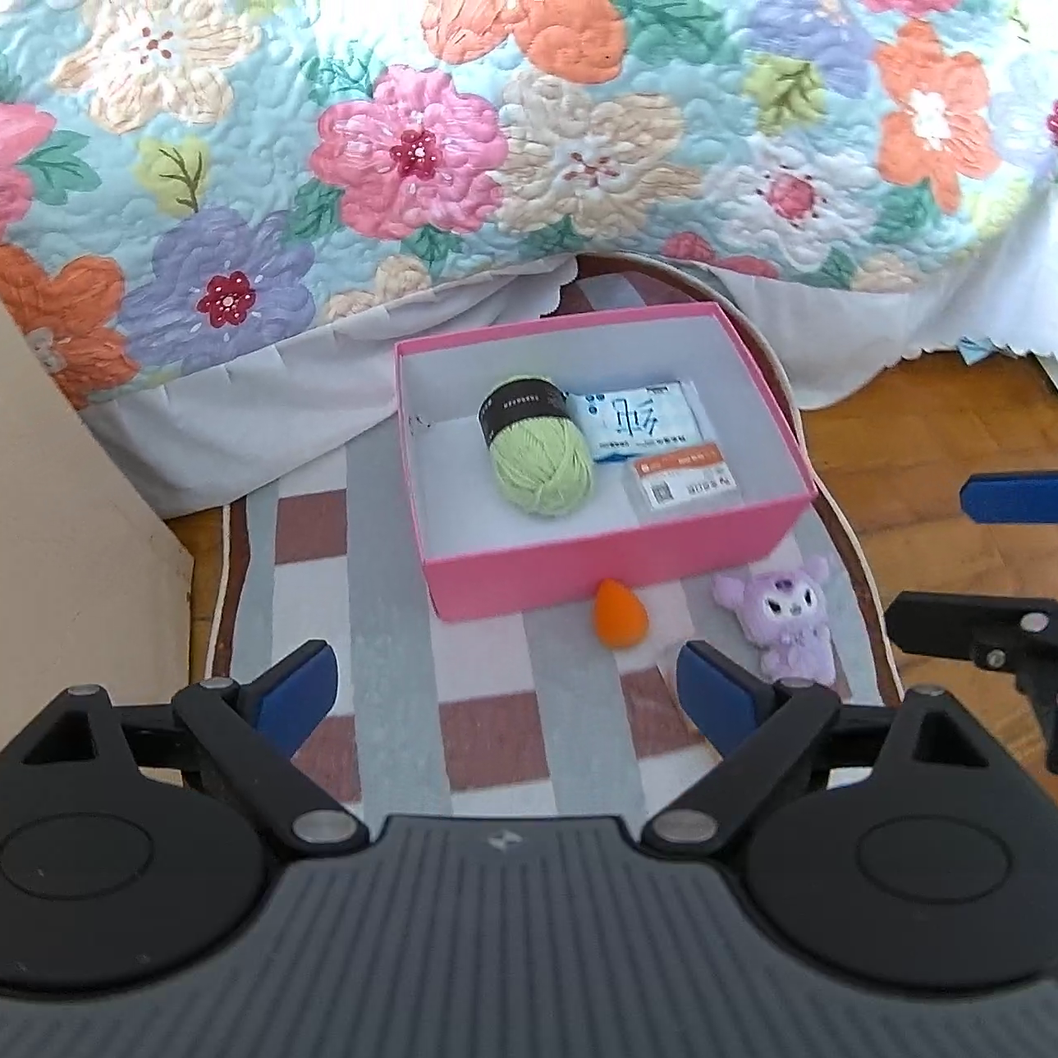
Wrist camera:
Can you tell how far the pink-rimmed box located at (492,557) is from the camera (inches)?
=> Its depth is about 14.8 inches.
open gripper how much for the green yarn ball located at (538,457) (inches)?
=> Best guess: 2.9 inches.
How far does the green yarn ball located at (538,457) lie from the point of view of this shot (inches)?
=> Looks like 18.2 inches.
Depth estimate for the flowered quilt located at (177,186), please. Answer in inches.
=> Close to 13.1 inches.
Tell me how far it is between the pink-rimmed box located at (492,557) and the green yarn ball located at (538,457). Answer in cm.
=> Straight line: 11.4 centimeters.
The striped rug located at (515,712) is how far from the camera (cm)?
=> Approximately 42.3 centimeters.
